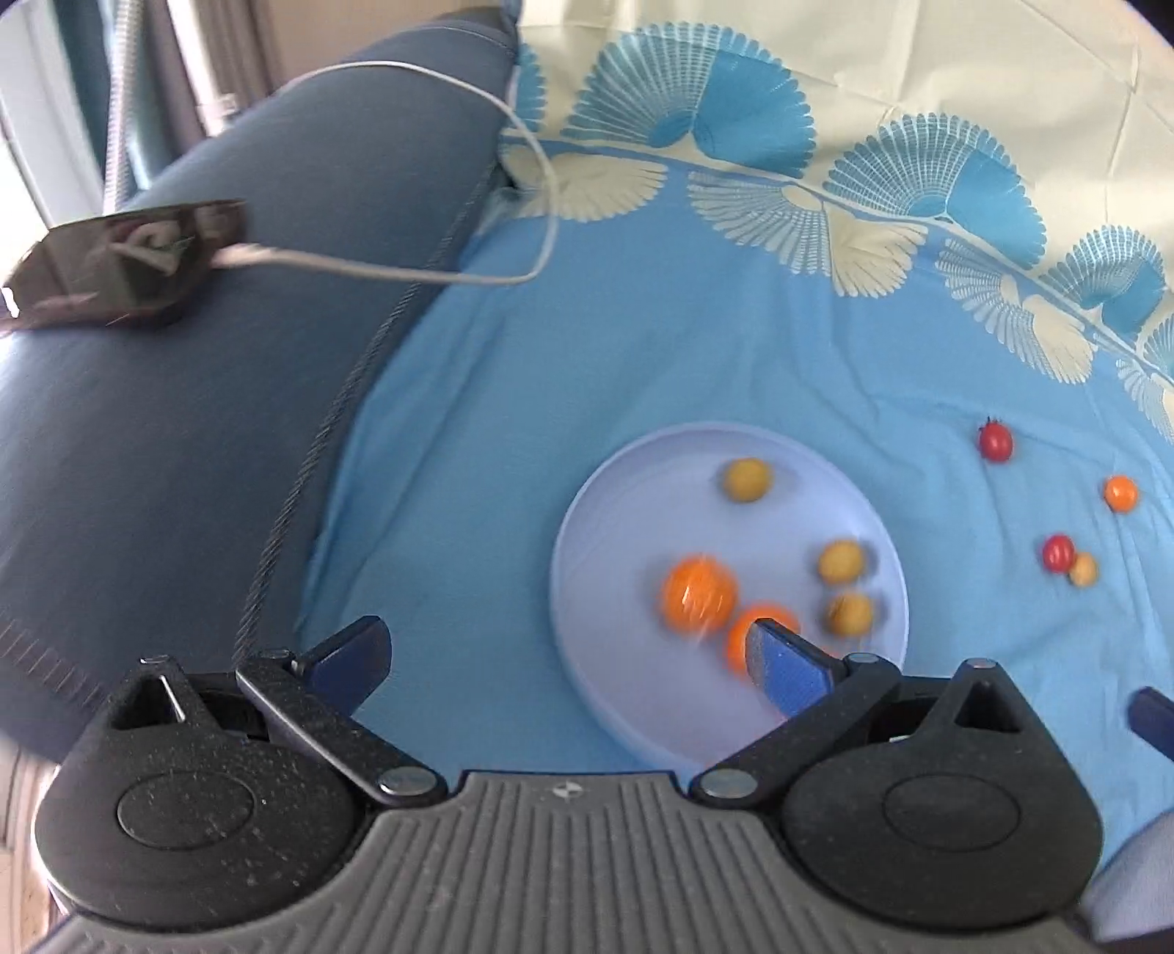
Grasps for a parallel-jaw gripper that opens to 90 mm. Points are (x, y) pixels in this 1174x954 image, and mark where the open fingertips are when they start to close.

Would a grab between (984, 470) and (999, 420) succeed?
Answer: Yes

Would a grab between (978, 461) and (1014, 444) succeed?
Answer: Yes

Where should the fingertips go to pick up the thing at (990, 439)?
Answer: [[966, 447], [1017, 444]]

